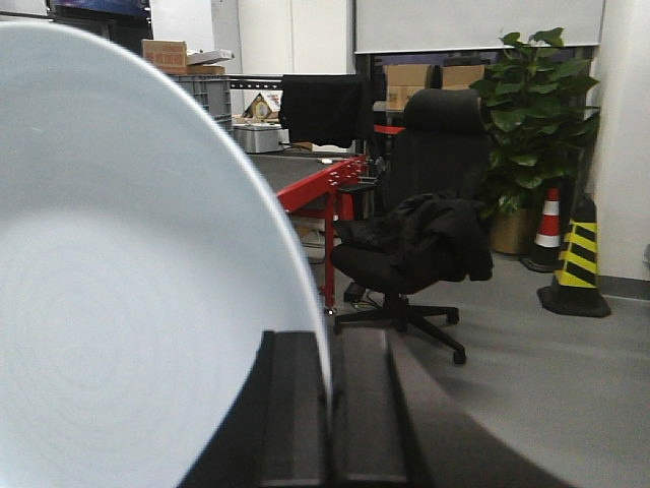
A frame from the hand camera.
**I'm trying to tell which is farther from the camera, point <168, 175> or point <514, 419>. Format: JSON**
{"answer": "point <514, 419>"}

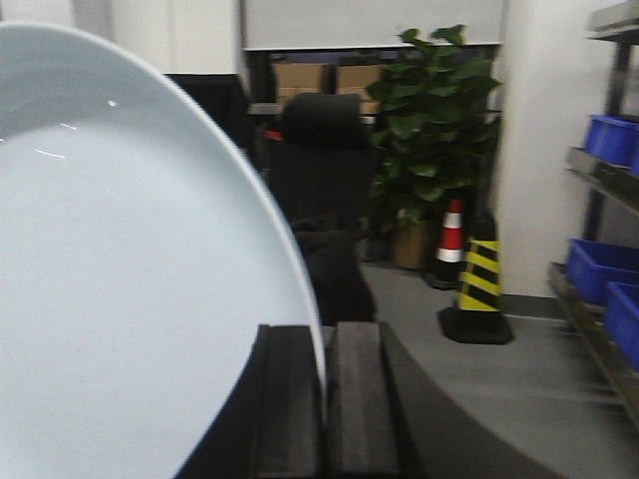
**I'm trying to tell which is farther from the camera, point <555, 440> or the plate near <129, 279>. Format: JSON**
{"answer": "point <555, 440>"}

